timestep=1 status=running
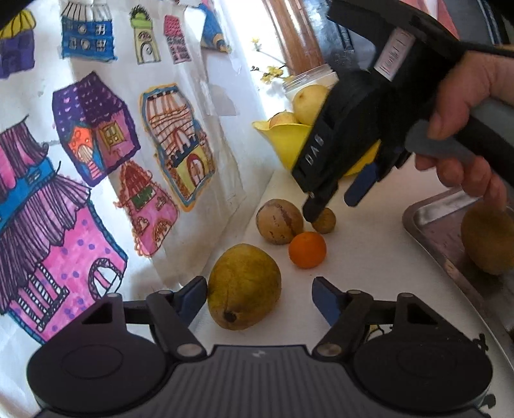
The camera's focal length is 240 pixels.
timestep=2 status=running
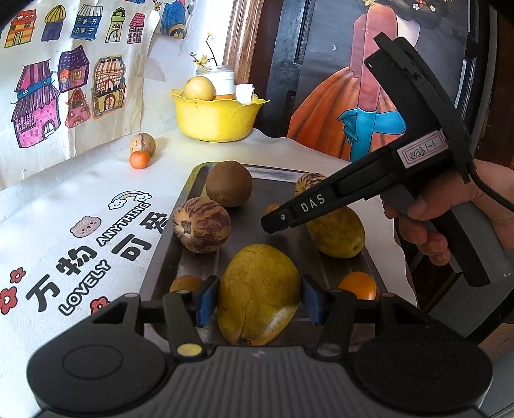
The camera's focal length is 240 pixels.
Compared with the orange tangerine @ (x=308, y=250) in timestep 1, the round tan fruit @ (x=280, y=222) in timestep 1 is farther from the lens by 1.4 inches.
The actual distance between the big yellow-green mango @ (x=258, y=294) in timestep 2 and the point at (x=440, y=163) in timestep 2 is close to 5.0 inches.
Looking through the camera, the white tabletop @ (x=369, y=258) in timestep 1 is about 7.6 inches away.
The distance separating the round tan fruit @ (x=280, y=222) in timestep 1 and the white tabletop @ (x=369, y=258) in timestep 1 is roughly 3.7 inches.
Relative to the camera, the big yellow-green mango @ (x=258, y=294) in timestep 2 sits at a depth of 4.8 inches.
